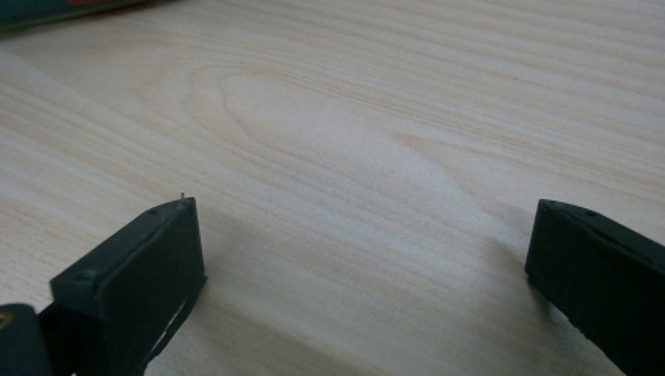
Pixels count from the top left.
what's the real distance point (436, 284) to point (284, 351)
roughly 1.8 inches

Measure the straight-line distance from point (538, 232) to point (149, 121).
roughly 5.0 inches

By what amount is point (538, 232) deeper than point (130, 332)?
roughly 0.9 inches

